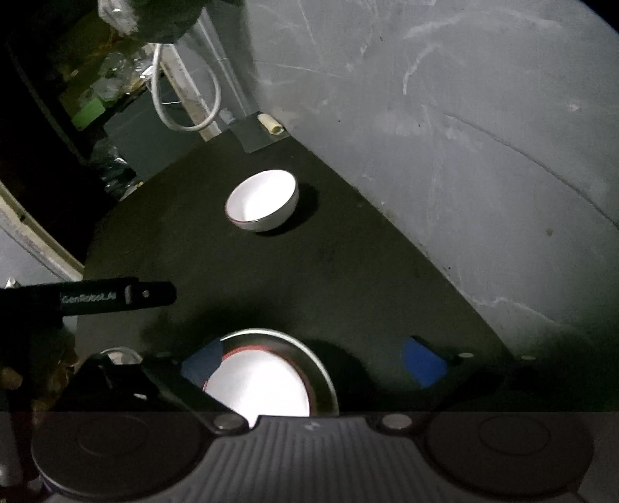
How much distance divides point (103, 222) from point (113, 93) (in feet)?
4.77

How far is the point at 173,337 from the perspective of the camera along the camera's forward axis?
28.3cm

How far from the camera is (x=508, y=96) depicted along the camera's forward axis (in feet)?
0.28

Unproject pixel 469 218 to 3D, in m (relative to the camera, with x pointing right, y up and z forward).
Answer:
(0.102, 0.033, 0.166)

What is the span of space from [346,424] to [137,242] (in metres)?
0.48

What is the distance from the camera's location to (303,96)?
30.2 cm

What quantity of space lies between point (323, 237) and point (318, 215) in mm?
34

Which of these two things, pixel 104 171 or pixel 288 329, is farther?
pixel 104 171

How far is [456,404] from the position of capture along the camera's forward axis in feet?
0.20

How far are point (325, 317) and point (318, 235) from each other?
0.308ft

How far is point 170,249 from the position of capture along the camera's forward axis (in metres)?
0.37

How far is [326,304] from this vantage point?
0.827 feet

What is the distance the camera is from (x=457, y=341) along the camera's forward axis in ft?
0.65

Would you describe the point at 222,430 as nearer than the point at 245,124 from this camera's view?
Yes

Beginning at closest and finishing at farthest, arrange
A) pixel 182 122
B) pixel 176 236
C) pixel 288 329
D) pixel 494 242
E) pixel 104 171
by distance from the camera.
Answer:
pixel 494 242 < pixel 288 329 < pixel 176 236 < pixel 182 122 < pixel 104 171

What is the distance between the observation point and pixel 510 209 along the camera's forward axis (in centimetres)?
12.5

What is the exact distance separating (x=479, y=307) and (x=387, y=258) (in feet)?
0.32

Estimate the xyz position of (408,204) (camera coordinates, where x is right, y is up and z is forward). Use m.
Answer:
(0.083, 0.057, 0.237)

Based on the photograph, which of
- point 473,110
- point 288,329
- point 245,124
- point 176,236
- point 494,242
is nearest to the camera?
point 473,110

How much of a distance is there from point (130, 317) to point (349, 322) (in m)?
0.29

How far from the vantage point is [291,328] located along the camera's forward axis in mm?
249

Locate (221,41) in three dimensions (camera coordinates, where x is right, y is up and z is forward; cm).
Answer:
(-20.4, 50.8, 46.5)

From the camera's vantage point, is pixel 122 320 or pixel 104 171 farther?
pixel 104 171
